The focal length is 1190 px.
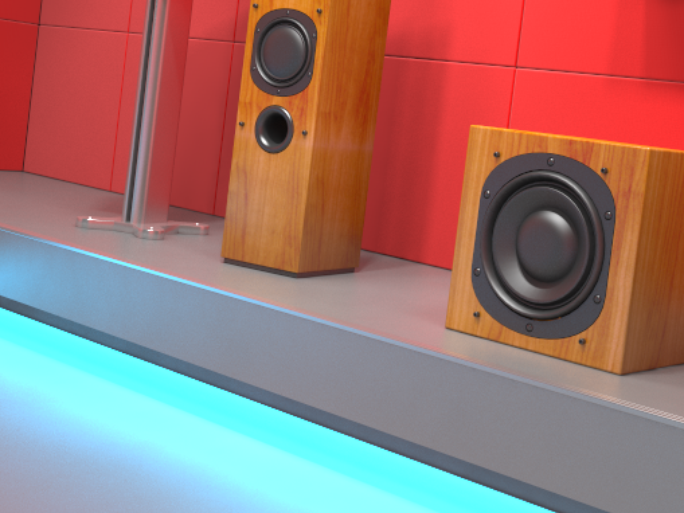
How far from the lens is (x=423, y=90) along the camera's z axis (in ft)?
9.57

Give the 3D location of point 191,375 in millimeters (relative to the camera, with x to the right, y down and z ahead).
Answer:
(-317, 251, 2610)

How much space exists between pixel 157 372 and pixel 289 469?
25.7 inches

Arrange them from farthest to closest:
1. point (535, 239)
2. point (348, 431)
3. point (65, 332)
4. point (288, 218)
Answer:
point (65, 332)
point (288, 218)
point (348, 431)
point (535, 239)

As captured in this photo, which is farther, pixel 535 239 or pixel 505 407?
pixel 535 239

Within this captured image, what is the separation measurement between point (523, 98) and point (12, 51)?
6.67 feet

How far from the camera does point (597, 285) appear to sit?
1.88 metres

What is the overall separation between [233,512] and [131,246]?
3.24ft

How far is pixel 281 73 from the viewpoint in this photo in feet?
8.08

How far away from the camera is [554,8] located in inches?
104

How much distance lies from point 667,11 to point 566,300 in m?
0.85

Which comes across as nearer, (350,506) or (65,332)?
(350,506)

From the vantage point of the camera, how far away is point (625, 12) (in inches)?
99.1

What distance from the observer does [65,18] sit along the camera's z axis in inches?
157

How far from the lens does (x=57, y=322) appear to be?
2.95m

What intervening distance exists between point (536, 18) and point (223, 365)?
1.09 metres

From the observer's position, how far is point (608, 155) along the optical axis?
73.2 inches

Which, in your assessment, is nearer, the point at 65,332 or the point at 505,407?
the point at 505,407

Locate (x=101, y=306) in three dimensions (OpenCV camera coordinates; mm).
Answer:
(-484, 99, 2490)

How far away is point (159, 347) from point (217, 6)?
142cm

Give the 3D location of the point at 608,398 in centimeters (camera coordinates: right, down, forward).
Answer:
(38, 20, 168)

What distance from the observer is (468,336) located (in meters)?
2.05

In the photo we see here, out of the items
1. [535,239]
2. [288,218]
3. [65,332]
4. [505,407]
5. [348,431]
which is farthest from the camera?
[65,332]
